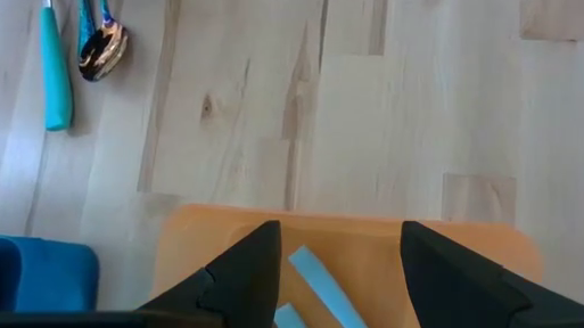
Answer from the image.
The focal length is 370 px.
- In the end effector's frame, what is the left/right and up/down move toward the iridescent spoon at pixel (104, 48)?
a: left 6.7in, down 1.9in
b: right 6.7in, down 1.9in
c: left 6.7in, up 1.9in
d: right 6.7in, up 1.9in
- c
- How much further along its pointing direction must the tool tip go to reach the level of the teal handle at pixel (56, 76)?
a: 4.1in
b: 2.0in
c: 16.4in
d: 8.2in
- d
- Find how much the teal handle at pixel (56, 76) is above or below the end effector axis, per the wrist camera.
a: down 1.1in
b: up 1.1in
- b
- In this picture, the teal handle at pixel (56, 76) is left of the gripper or right?
a: right
b: left
- b
- How far in the gripper's pointing direction does the iridescent spoon at pixel (104, 48) lie beyond the fingertips?
a: 4.8in
b: 2.9in
c: 8.1in
- c
